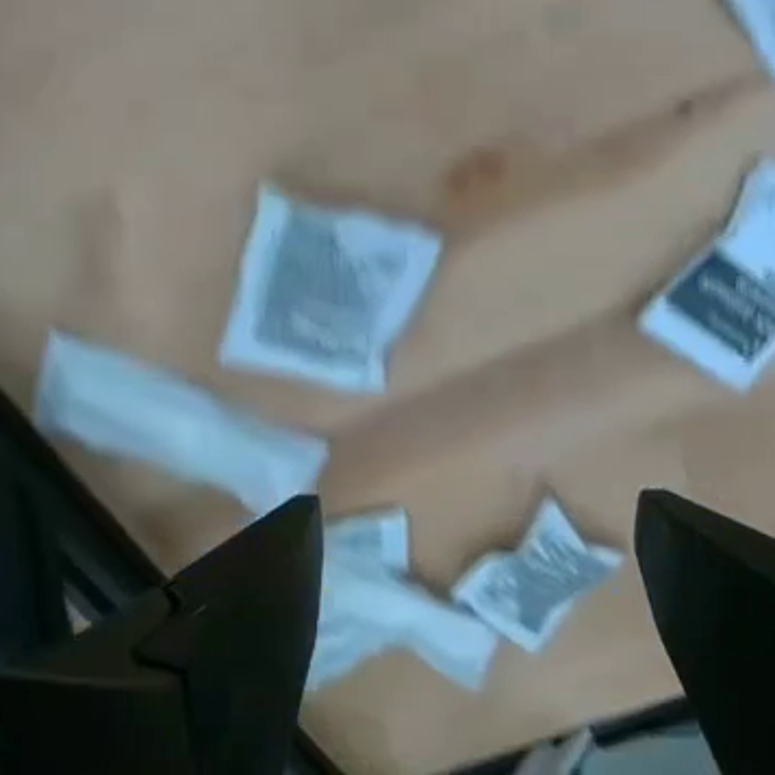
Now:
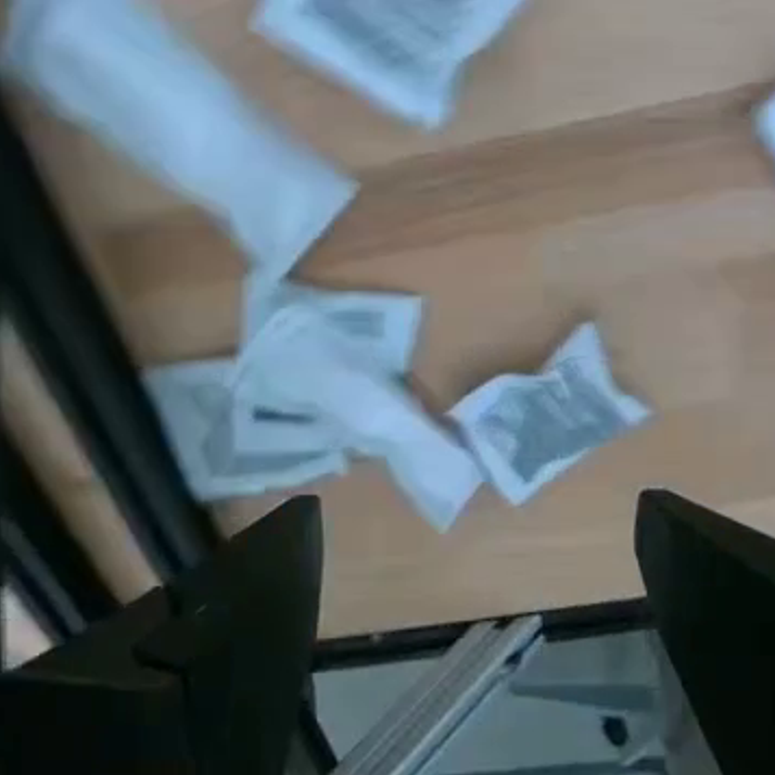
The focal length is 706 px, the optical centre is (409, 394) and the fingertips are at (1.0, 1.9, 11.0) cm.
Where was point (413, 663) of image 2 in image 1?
out of view
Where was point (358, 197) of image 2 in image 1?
[331, 451]
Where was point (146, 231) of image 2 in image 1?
[173, 512]
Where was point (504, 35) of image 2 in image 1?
[416, 315]
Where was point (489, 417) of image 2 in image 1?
[488, 589]
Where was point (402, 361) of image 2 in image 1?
[404, 562]
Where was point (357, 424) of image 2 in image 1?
[378, 620]
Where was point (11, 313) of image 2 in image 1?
[75, 600]
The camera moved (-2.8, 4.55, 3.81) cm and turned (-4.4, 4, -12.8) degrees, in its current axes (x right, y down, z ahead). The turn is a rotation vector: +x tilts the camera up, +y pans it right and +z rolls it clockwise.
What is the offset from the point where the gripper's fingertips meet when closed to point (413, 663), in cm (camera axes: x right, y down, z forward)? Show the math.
In image 1: out of view, so can't triangulate
Estimated depth ≈ 28.2 cm
Right of the camera = (x − centre x) × depth / focal length = (413 − 409) × 28.2 / 706 = 0.2 cm
Down from the camera = (y − centre y) × depth / focal length = (663 − 394) × 28.2 / 706 = 10.7 cm
From the fingertips = (right, down, depth) − fingertips = (0.2, 10.7, 28.2) − (1.0, 1.9, 11.0) = (-0.8, 8.8, 17.2) cm
Would the fingertips close on that exact spot? no
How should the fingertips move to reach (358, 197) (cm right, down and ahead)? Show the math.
In image 1: (331, 451)
Lens distortion: small
Without the rotation = (331, 451) rotated by (4.4, -4, 12.8) degrees = (276, 373)
Disparity in y = 373 − 197 = 176 px
Pixels from centre = 373 − 394 = -21 px
Depth = (focal length × move down − pixels from centre × move ahead) / disparity = (706 × 4.55 − (-21) × 3.81) / 176 = (3212.3 − (-80.01)) / 176 = 3292.31 / 176 = 18.7 cm
Right of the camera = (x − centre x) × depth / focal length = (358 − 409) × 18.7 / 706 = -1.4 cm
Down from the camera = (y − centre y) × depth / focal length = (197 − 394) × 18.7 / 706 = -5.2 cm
From the fingertips = (right, down, depth) − fingertips = (-1.4, -5.2, 18.7) − (1.0, 1.9, 11.0) = (-2.4, -7.1, 7.7) cm
Would the fingertips close on that exact spot? no
